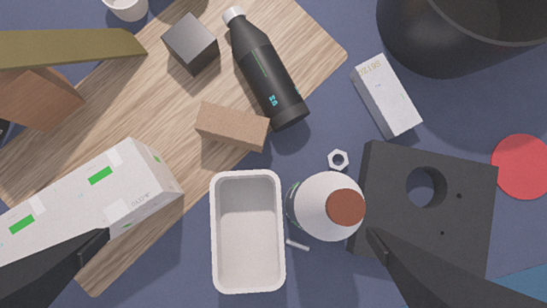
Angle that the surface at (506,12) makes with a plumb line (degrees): 8
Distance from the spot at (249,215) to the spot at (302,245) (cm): 7.9
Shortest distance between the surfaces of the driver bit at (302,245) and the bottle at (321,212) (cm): 1.8
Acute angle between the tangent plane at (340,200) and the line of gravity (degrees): 90
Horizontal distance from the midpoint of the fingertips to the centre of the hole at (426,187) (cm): 22.6
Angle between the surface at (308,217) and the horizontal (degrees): 64
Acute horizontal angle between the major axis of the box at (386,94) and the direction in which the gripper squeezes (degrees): 61
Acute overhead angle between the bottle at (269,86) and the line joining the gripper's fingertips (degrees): 62
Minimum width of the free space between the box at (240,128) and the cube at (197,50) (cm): 5.3
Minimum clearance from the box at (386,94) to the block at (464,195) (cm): 1.0
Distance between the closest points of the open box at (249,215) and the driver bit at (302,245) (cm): 0.6
